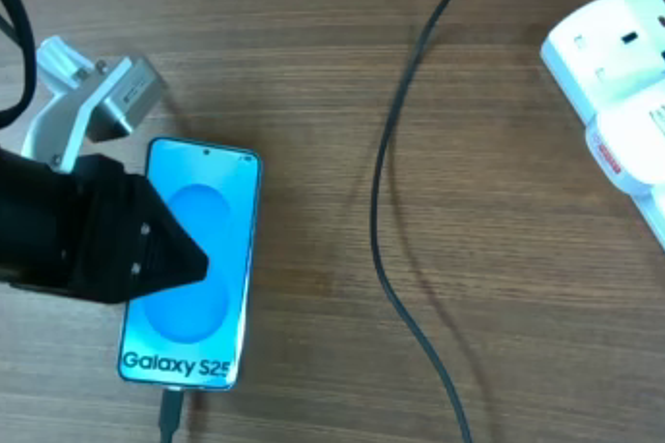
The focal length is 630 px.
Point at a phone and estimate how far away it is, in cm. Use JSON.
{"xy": [182, 331], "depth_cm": 35.8}
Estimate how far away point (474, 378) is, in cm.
35.3
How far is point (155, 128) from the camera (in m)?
0.416
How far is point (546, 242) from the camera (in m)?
0.354
